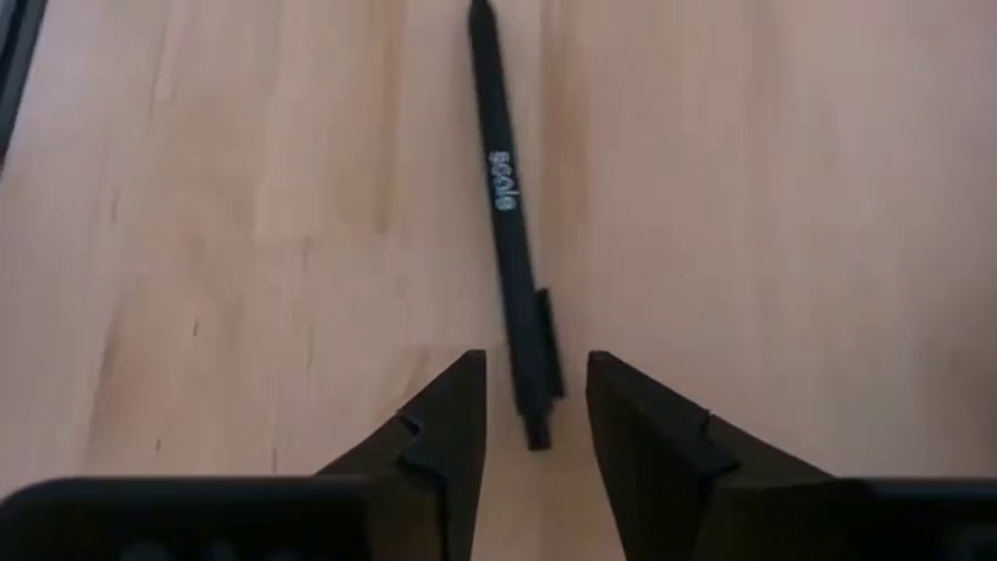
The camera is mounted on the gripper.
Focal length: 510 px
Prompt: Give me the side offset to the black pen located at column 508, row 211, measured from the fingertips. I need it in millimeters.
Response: 6 mm to the left

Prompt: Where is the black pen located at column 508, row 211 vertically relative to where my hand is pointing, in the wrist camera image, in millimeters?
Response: 25 mm up

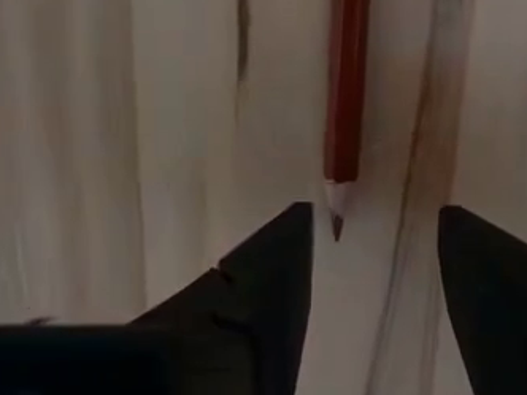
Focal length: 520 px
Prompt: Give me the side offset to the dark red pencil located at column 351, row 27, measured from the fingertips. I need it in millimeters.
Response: 7 mm to the left

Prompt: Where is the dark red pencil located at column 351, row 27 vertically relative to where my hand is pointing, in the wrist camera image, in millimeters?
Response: 42 mm up

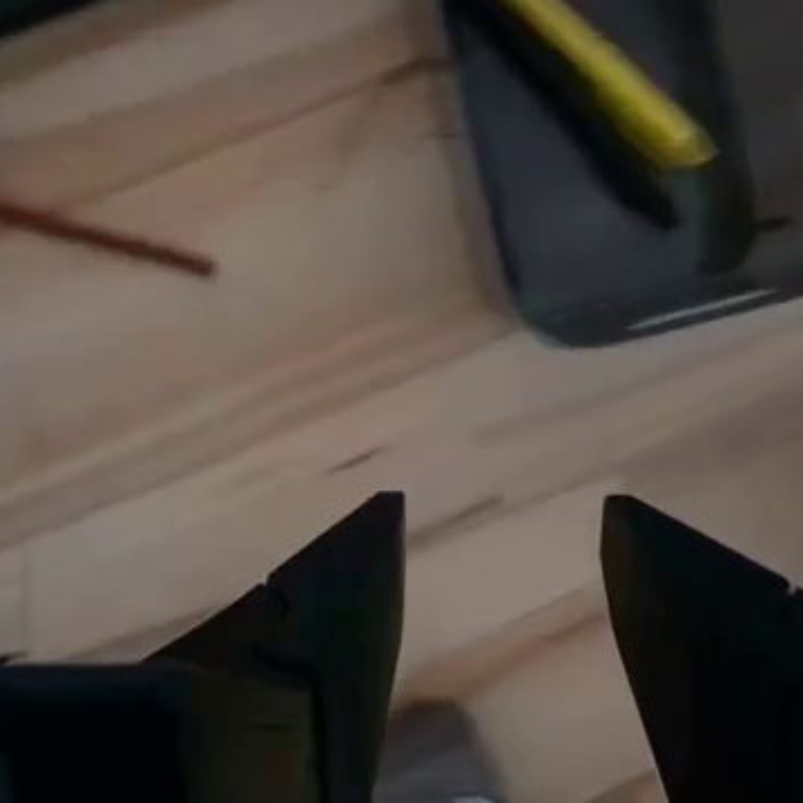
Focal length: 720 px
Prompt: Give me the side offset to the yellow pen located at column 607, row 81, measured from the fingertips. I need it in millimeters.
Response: 53 mm to the right

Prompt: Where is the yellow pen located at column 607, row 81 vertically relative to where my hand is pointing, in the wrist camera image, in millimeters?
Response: 80 mm up

